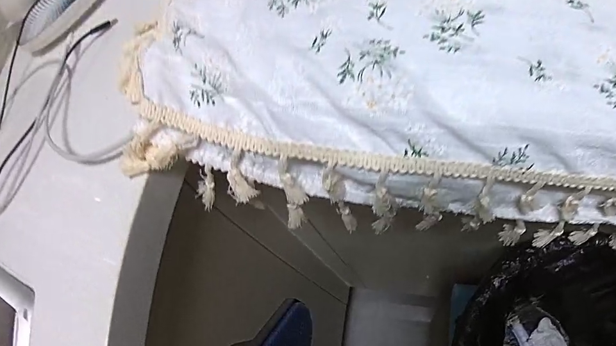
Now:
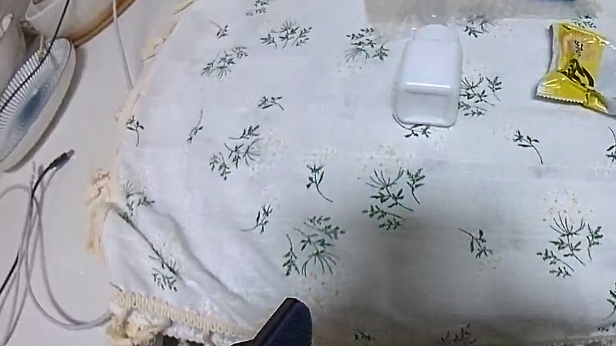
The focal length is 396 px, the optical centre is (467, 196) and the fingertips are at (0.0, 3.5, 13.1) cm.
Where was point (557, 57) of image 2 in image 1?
out of view
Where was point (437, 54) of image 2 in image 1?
out of view
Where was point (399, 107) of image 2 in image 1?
out of view
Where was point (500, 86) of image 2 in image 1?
out of view
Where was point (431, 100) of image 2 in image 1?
out of view
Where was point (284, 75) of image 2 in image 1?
out of view
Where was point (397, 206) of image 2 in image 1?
[458, 36]
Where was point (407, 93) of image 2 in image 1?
out of view
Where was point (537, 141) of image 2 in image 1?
[587, 5]
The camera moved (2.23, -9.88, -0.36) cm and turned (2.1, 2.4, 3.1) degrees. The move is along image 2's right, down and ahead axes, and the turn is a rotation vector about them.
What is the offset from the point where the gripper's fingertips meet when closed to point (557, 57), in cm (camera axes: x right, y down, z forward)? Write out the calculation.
Match in image 1: out of view, so can't triangulate
Estimated depth ≈ 30.3 cm
Right of the camera ≈ 7.4 cm
Down from the camera ≈ -11.3 cm
From the fingertips = (right, down, depth) - fingertips = (7.4, -11.3, 30.3) - (0.0, 3.5, 13.1) = (7.4, -14.8, 17.2) cm
Between the fingers? no
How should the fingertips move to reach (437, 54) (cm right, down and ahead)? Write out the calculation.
Match in image 1: out of view, so can't triangulate
Estimated depth ≈ 25.1 cm
Right of the camera ≈ -2.0 cm
Down from the camera ≈ -9.4 cm
From the fingertips = (right, down, depth) - fingertips = (-2.0, -9.4, 25.1) - (0.0, 3.5, 13.1) = (-2.0, -12.9, 12.0) cm
Between the fingers? no
